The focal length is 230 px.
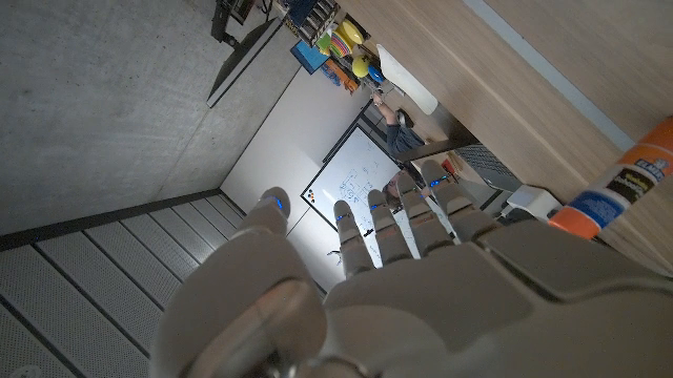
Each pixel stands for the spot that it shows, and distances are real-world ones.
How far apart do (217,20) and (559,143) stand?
108.9 cm

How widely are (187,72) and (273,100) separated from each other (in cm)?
103.7

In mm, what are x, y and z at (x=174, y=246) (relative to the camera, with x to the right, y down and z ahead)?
(-1176, 301, 1674)

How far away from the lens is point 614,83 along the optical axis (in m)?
0.185

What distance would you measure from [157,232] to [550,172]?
2081 mm

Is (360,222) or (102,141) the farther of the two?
(360,222)

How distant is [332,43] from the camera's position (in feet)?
2.346

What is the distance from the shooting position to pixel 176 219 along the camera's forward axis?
1.857 meters

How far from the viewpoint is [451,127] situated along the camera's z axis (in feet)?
2.329

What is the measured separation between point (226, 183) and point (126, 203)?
102.2cm

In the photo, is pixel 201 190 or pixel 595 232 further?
pixel 201 190

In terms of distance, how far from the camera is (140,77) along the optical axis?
109.5 cm

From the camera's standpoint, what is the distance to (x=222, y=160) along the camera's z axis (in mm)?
2250

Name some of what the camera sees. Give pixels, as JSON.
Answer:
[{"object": "glue stick", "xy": [620, 189]}]

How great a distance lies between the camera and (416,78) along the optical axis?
1.551 ft

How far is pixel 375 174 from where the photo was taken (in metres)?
2.016

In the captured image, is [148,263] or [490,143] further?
[148,263]

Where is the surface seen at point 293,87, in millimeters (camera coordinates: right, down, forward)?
(-430, -1023, 2291)
